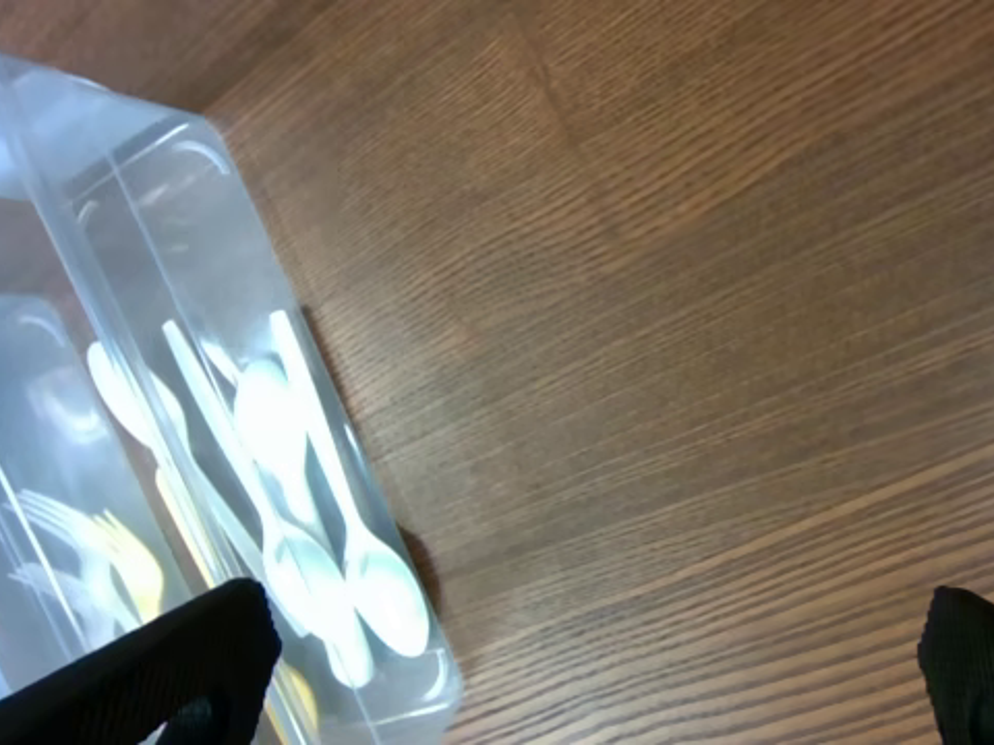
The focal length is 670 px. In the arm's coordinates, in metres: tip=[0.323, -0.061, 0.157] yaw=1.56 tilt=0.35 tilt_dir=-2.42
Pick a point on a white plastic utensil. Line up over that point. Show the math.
White plastic utensil: at (388, 601)
Spot straight below the gripper: (702, 388)
Error right in the picture ≈ -0.140 m
Error up in the picture ≈ -0.109 m
Picture right, in the arm's axes = (cos(yaw), sin(yaw)) = (cos(1.56), sin(1.56)) = (0.011, 1.000)
Picture up, in the arm's axes = (-sin(yaw), cos(yaw)) = (-1.000, 0.011)
Move = error right * picture right + error up * picture up = -0.140 * (0.011, 1.000) + (-0.109) * (-1.000, 0.011) = (0.107, -0.141) m
Goal = tip + move = (0.323, -0.061) + (0.107, -0.141) = (0.430, -0.202) m
Distance to move = sqrt(0.107^2 + (-0.141)^2) = 0.177 m
Lined up before the move (within 0.02 m)? 0.177 >= 0.02, so no
